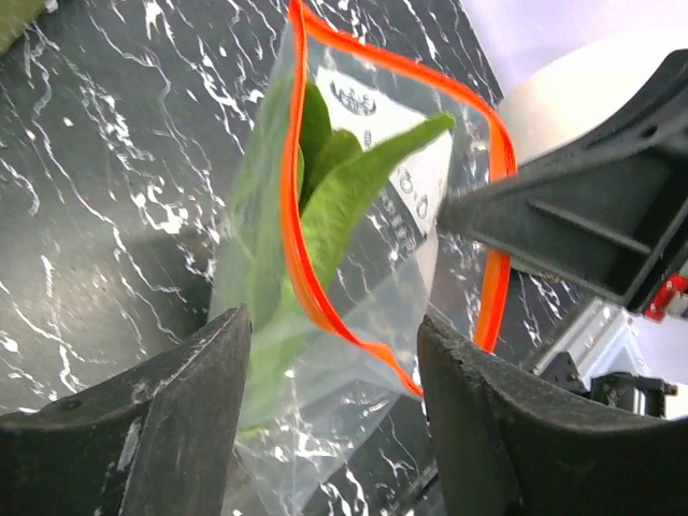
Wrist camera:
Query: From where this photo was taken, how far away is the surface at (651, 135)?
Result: 6.7in.
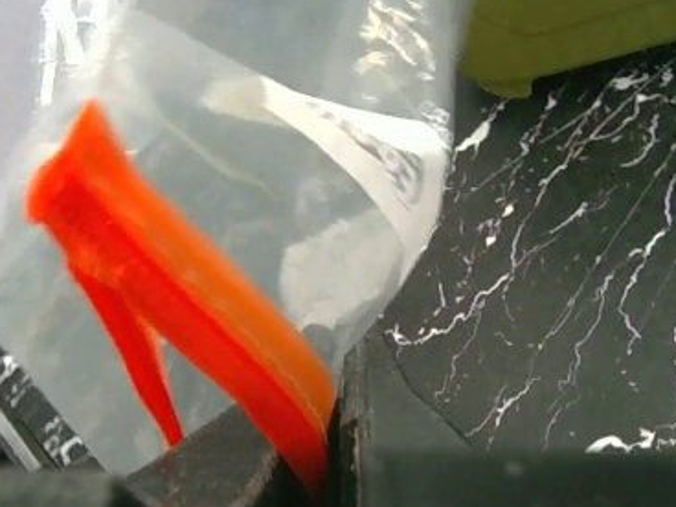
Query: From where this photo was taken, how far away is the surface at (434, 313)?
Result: 18.7in.
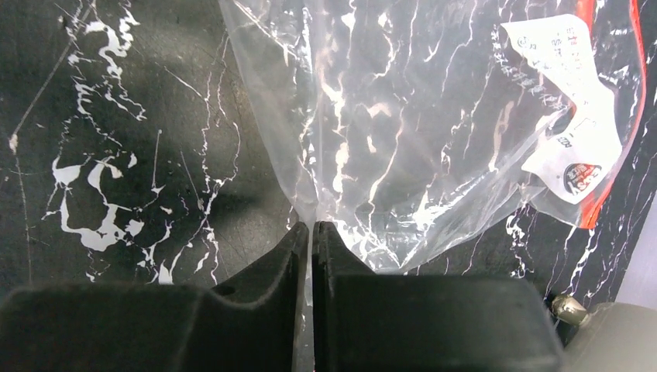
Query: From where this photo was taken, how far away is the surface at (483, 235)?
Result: 10.3in.
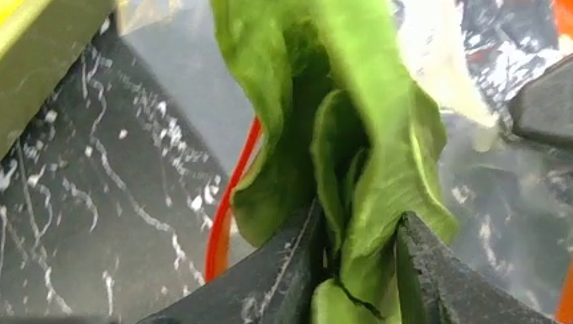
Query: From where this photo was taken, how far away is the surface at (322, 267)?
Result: 5.2in.
